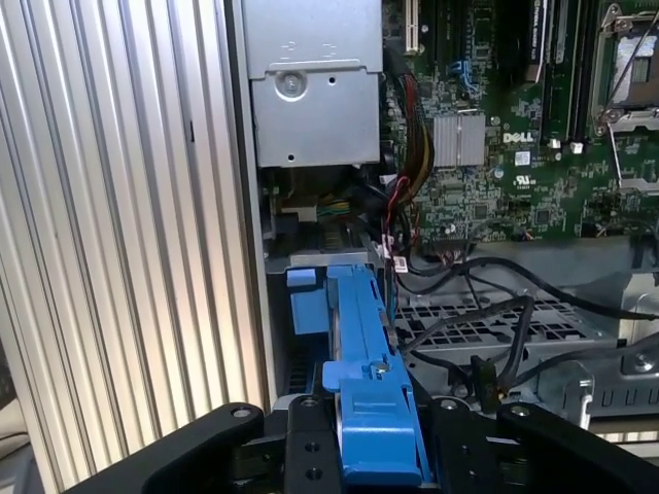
distance camera the spot at column 348, row 111
I need it in centimeters. Answer in JSON. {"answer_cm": 21.3}
depth of the spot at column 50, row 75
I need it in centimeters. Answer in JSON. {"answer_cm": 36.1}
Report the depth value at the spot at column 521, row 256. I need it in centimeters. Answer in JSON. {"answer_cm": 40.1}
For the spot at column 74, row 375 and the spot at column 602, row 321, which is farther from the camera? Answer in JSON. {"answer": "spot at column 74, row 375"}
The spot at column 474, row 149 to the spot at column 463, row 336, how far, in centimeters? Answer in JSON. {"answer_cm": 16.1}
What's the range from the camera to the spot at column 463, row 336, in centimeters? Answer in JSON. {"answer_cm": 34.0}
